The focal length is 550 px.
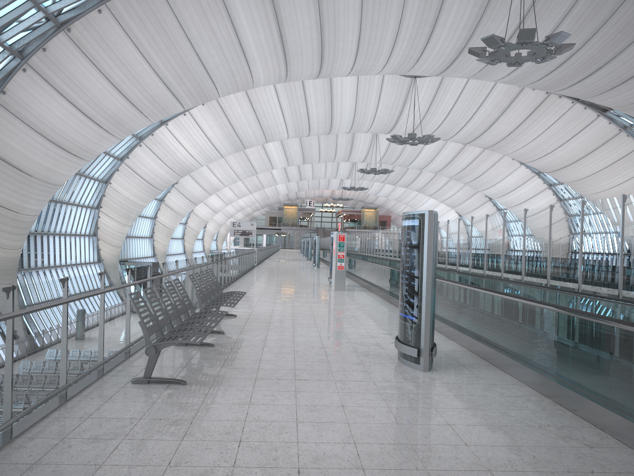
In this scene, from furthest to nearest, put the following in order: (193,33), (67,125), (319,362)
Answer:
(67,125), (193,33), (319,362)

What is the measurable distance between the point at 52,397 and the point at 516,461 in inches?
143

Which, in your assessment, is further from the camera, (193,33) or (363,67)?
(363,67)

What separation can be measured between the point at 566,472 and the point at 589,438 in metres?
0.84

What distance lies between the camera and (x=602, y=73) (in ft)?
98.5

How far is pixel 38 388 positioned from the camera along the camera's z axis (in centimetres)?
446

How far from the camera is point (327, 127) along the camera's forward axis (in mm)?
48253

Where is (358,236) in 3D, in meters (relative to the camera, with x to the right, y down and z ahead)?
(2.58, -0.10, 33.87)

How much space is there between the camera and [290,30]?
26.6 metres

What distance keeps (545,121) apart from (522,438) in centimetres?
4499

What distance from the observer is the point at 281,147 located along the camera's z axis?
62.2 meters

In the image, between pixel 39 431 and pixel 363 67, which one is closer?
pixel 39 431

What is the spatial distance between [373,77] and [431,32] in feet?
46.0

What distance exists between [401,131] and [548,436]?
1862 inches

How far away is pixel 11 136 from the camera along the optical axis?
1023 inches

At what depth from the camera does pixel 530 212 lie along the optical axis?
9.72 meters

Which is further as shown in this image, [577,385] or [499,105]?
[499,105]

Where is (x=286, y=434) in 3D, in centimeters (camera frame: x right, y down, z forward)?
(-23, 148, 415)

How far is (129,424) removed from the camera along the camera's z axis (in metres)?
4.23

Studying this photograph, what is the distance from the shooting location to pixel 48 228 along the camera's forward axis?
36.4m

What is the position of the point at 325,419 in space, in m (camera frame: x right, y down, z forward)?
(0.07, 1.49, 4.52)

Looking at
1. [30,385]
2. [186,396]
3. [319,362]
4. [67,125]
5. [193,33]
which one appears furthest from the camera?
[67,125]

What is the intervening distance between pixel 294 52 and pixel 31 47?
481 inches
